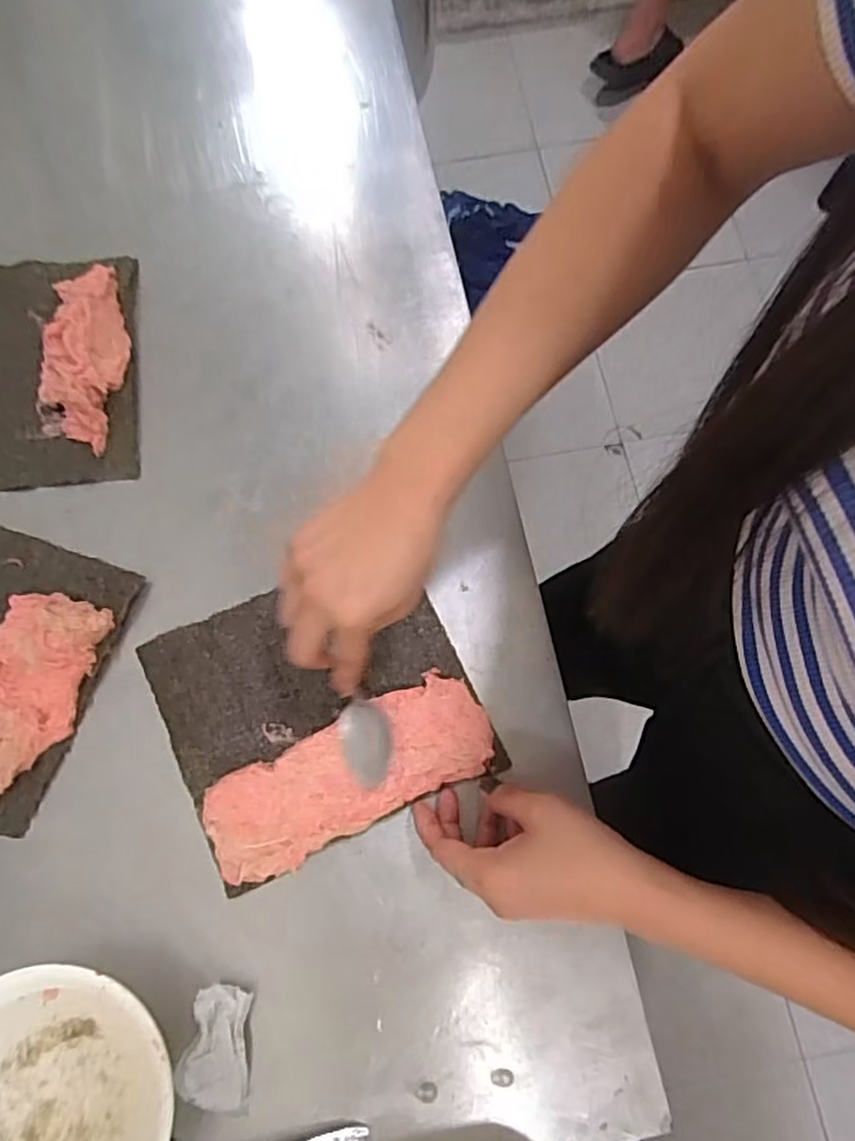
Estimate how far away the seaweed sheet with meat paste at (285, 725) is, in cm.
45.3
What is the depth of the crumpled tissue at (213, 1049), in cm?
39.5
